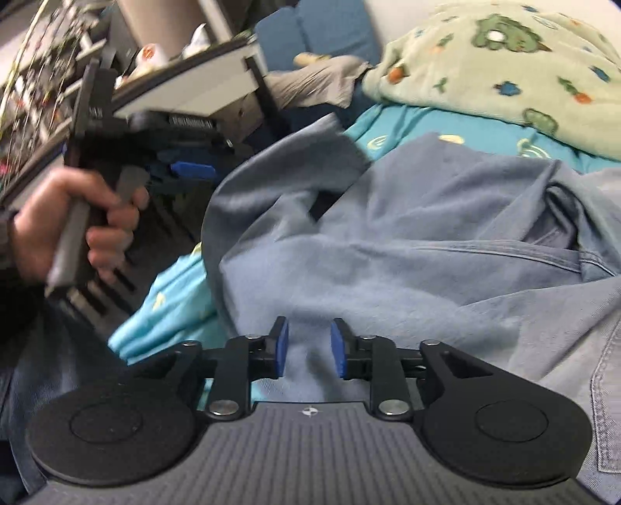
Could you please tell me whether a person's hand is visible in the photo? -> Yes, on the left.
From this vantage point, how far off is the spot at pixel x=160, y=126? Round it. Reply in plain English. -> Depth: 7in.
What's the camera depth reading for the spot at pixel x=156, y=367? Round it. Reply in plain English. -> I'd say 3in.
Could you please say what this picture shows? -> It shows a gripper facing a rumpled denim garment on patterned bedding, while a person's hand holds another device at the left.
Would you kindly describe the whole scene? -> A greyish-blue denim garment lies rumpled in front of a black and grey gripper, with teal fabric and a pale blanket printed with cartoon animals and carrots behind it. On the left, a hand holds another dark device with a blue tip. A desk edge and a blue seat-like object with beige cloth on it are in the background.
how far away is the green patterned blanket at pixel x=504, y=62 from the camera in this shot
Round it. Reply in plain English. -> Maybe 16in.
